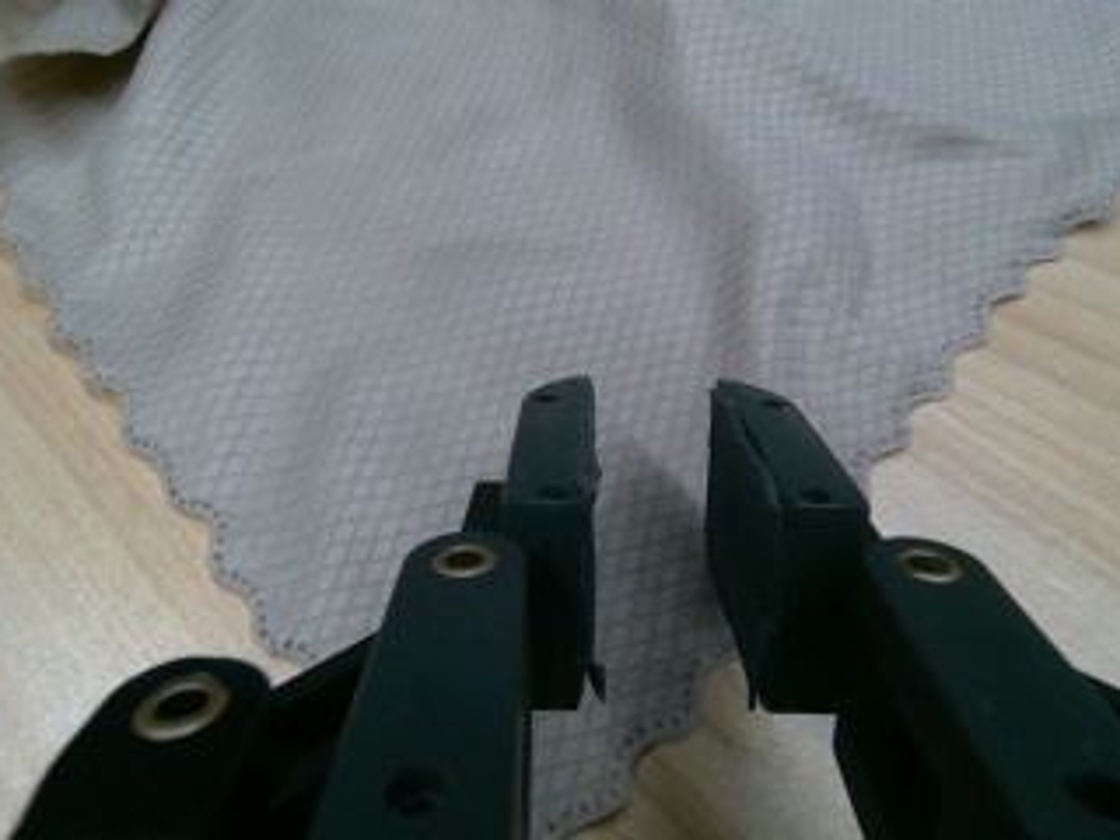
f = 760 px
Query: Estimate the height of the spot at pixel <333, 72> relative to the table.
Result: 0 millimeters
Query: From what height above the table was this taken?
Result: 106 millimeters
